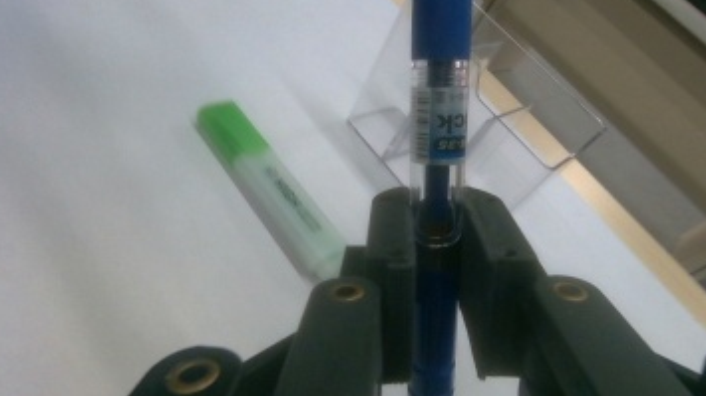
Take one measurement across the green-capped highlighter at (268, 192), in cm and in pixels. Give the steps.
Actual size: about 2.5 cm
Opposite edges: (253, 204), (291, 175)
Size in the image = sqrt((291 - 253)^2 + (204 - 175)^2) = 48 px
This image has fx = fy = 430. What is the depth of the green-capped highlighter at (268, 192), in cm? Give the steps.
Distance from the camera = focal length * actual size / size in the image = 430 * 2.5 / 48 = 22.4 cm
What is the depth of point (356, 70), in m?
0.358
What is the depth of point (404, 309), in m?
0.067
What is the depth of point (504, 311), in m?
0.069
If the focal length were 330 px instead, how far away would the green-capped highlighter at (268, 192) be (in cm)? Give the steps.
Distance from the camera = focal length * actual size / size in the image = 330 * 2.5 / 48 = 17.2 cm
